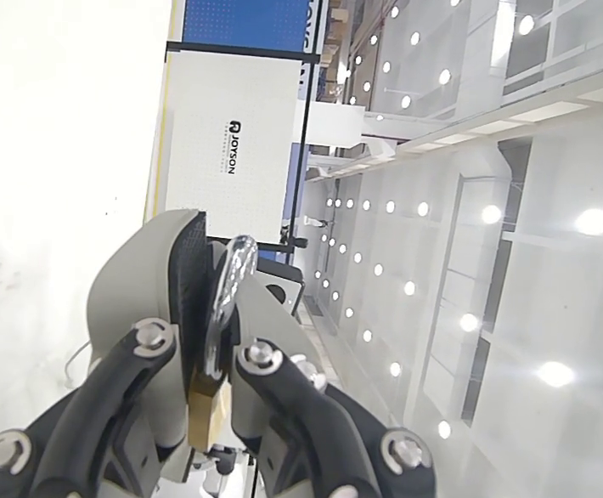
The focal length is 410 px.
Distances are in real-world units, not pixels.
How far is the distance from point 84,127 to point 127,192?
0.188m

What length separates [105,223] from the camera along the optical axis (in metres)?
0.459

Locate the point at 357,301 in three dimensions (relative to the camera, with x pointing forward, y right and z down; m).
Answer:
(8.534, 1.105, 1.047)

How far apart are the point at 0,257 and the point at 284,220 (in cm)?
297.2

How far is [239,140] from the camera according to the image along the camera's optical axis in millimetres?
3041

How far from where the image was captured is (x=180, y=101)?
2960mm

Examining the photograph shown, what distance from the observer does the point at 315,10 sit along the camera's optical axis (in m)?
2.884

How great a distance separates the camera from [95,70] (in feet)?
1.162

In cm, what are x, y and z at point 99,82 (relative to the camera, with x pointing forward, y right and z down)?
(37.0, -19.6, -16.6)

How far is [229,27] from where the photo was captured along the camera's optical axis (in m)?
2.864

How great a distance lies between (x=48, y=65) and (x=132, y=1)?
0.211m

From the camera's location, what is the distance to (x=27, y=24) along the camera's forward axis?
0.768 ft

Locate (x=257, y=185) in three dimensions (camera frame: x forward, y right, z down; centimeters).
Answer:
(311.9, -33.2, -48.4)

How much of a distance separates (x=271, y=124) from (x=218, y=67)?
1.866 feet

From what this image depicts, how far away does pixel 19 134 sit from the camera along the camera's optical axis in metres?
0.247

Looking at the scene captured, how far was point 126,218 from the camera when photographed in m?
0.547
